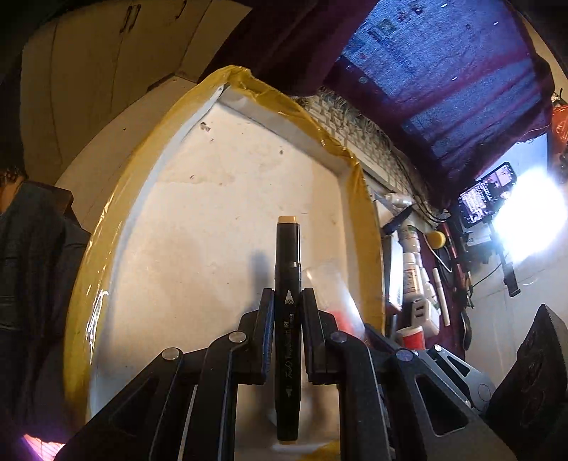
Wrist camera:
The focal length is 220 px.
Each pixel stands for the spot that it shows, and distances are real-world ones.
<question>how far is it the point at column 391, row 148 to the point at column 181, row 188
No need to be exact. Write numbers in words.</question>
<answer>Thirty-nine centimetres.</answer>
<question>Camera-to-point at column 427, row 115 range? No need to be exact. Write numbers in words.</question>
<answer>Twenty-nine centimetres.</answer>
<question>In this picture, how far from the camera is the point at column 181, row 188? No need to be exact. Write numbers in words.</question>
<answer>Thirteen centimetres.</answer>
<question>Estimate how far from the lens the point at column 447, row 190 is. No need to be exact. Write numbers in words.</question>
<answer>Thirty-eight centimetres.</answer>
